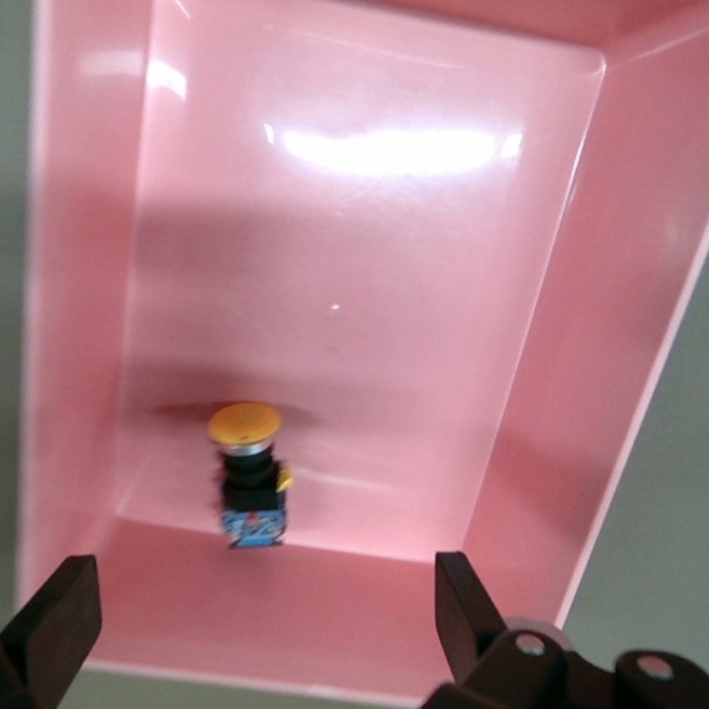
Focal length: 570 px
how far ahead along the gripper direction is the pink bin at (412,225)
I need it in mm.
143
In this wrist-cam shot, is the pink bin on the left or the right side of the fingers?
right
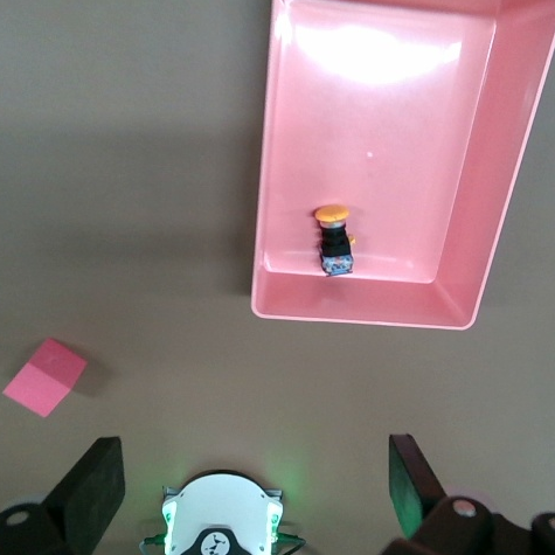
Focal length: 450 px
how far ahead along the gripper direction is the pink bin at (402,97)
I need it in mm.
344
In this wrist-cam shot, is the pink bin on the left or the right side of the fingers?
right
